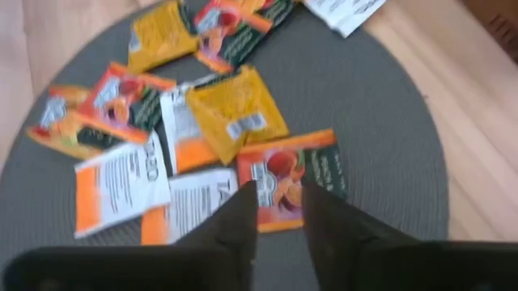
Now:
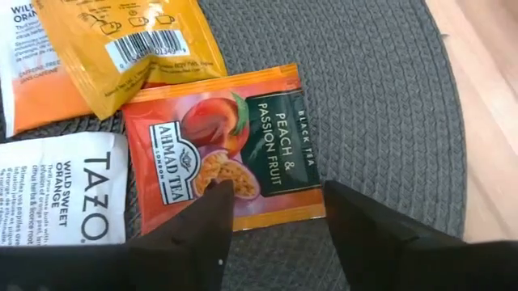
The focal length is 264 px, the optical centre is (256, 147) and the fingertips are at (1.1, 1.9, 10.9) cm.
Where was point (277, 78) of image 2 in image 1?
[320, 134]
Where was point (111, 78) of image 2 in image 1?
[229, 143]
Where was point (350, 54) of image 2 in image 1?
[364, 114]
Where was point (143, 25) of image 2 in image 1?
[242, 113]
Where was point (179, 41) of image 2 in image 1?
[261, 119]
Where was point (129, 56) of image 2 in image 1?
[237, 131]
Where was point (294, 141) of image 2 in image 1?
[333, 171]
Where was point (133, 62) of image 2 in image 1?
[239, 134]
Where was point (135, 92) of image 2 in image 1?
[241, 148]
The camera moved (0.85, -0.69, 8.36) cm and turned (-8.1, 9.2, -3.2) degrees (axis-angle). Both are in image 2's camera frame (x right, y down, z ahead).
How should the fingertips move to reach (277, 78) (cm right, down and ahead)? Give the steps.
Same point in image 1: (320, 134)
Lens distortion: small, but the point shifts too little to triangulate reliably
Depth by eye ≈ 11.3 cm
Right of the camera = (x − centre x) × depth / focal length = (277 − 256) × 11.3 / 264 = 0.9 cm
Down from the camera = (y − centre y) × depth / focal length = (78 − 147) × 11.3 / 264 = -3.0 cm
Offset = (right, down, depth) − fingertips = (0.9, -3.0, 11.3) − (1.1, 1.9, 10.9) = (-0.2, -4.9, 0.4) cm
Between the fingers? no
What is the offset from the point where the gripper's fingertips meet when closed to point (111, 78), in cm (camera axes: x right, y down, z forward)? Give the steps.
Same point in image 1: (229, 143)
Lens distortion: small
With the camera's turn undone = (229, 143) rotated by (8.1, -9.2, 3.2) degrees = (186, 102)
Shift in x = 186 − 111 = 75 px
Pixels from centre = 186 − 256 = -70 px
Depth = (focal length × move right − pixels from centre × move ahead) / shift = (264 × 0.85 − (-70) × 8.36) / 75 = (224.4 − (-585.2)) / 75 = 809.6 / 75 = 10.8 cm
Right of the camera = (x − centre x) × depth / focal length = (111 − 256) × 10.8 / 264 = -5.9 cm
Down from the camera = (y − centre y) × depth / focal length = (78 − 147) × 10.8 / 264 = -2.8 cm
Offset = (right, down, depth) − fingertips = (-5.9, -2.8, 10.8) − (1.1, 1.9, 10.9) = (-7.0, -4.7, -0.1) cm
Between the fingers? no
